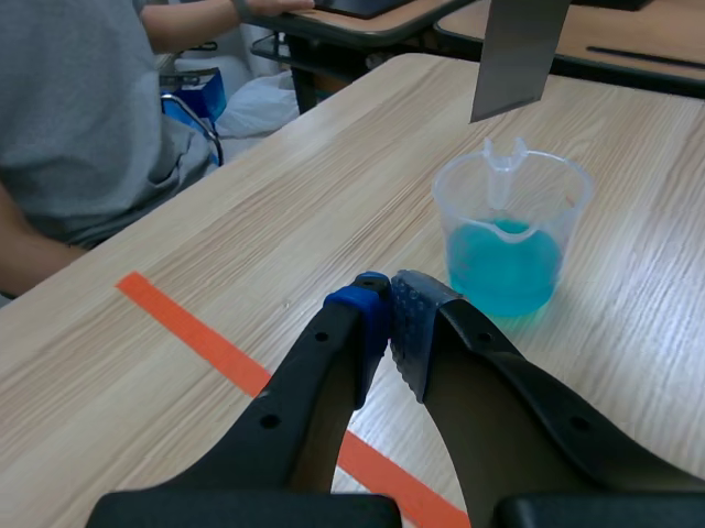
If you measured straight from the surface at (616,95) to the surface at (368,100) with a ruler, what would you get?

About 29.6 centimetres.

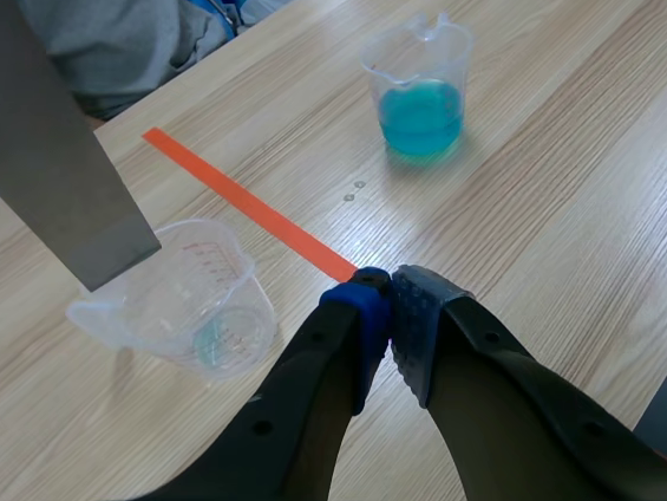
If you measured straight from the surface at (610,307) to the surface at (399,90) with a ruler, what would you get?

About 22.9 centimetres.

